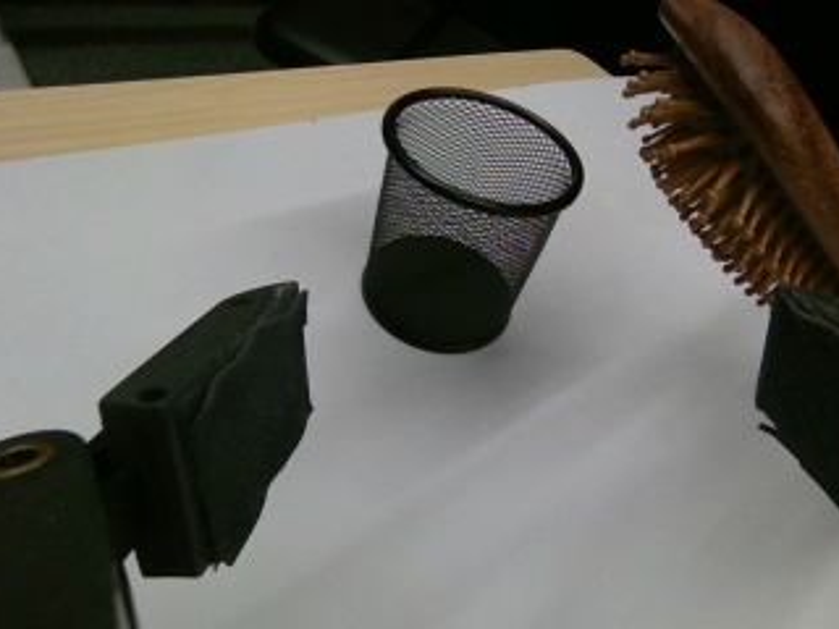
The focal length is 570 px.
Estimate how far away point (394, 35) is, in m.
0.994
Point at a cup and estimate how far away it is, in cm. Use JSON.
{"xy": [483, 169], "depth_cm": 29.8}
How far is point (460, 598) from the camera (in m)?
0.217
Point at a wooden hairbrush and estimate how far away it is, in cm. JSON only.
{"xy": [753, 176], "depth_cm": 15.4}
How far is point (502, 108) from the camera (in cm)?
27.8
